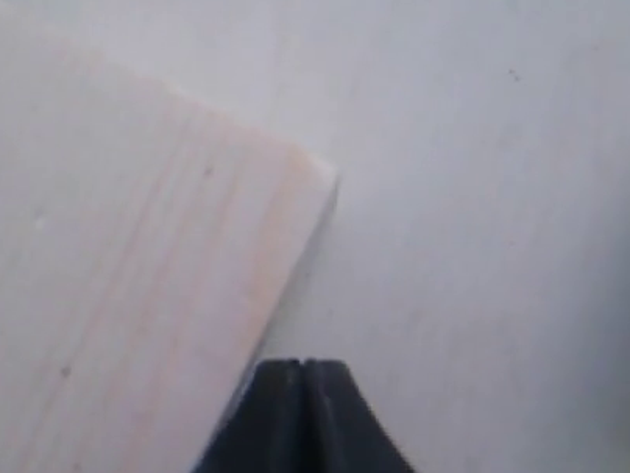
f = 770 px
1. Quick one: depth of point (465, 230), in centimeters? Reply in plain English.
Along the camera's viewing axis, point (465, 230) is 16.9cm out.
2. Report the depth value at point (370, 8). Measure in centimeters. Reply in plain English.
Point (370, 8) is at a depth of 17.1cm.
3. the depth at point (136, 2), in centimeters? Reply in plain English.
Point (136, 2) appears at a camera distance of 17.2cm.
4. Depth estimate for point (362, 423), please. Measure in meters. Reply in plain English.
The camera is separated from point (362, 423) by 0.096m.
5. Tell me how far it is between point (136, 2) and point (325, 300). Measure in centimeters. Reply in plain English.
As the crow flies, point (136, 2) to point (325, 300) is 7.9cm.
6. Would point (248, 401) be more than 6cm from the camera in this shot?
yes
